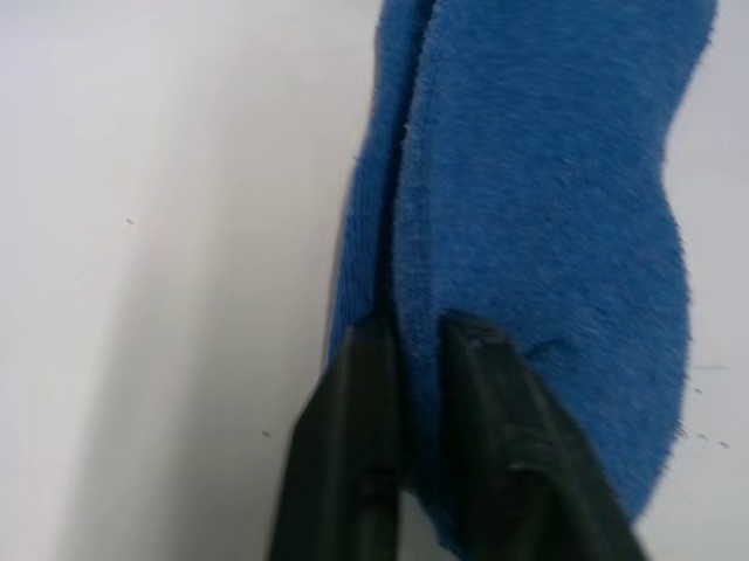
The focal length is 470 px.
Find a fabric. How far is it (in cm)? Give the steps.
Position in the image: (519, 195)
Opposite edges: (343, 250), (685, 277)
Apparent size = √((685 - 343)² + (277 - 250)²) = 343 px
Real size ≈ 7.9 cm
Depth = focal length · real size / apparent size = 470 · 7.9 / 343 = 10.8 cm
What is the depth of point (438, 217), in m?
0.095
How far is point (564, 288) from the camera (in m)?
0.100
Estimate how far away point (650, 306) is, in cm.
10.1
